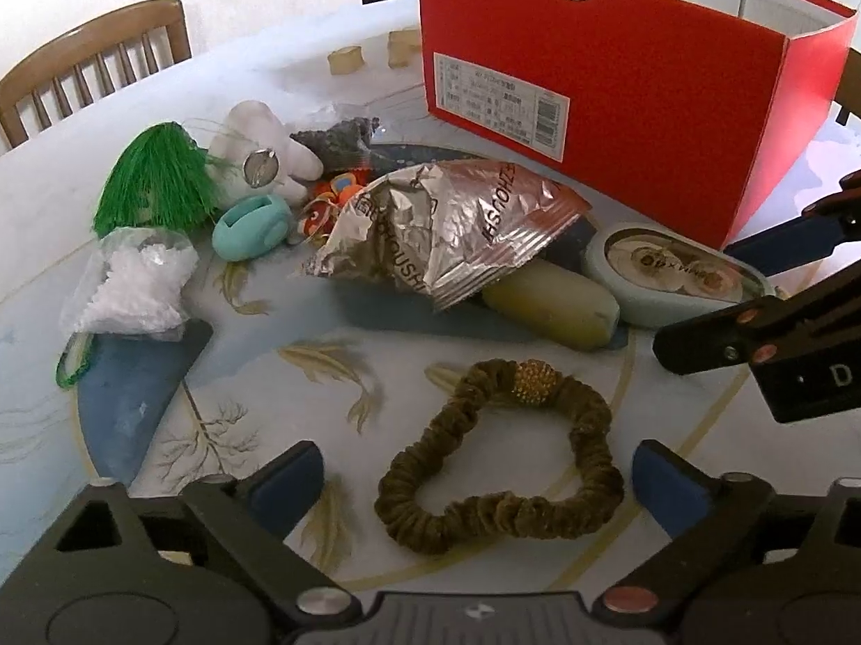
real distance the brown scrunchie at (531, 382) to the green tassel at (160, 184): 189 mm
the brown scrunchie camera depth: 166 mm
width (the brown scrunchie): 65 mm
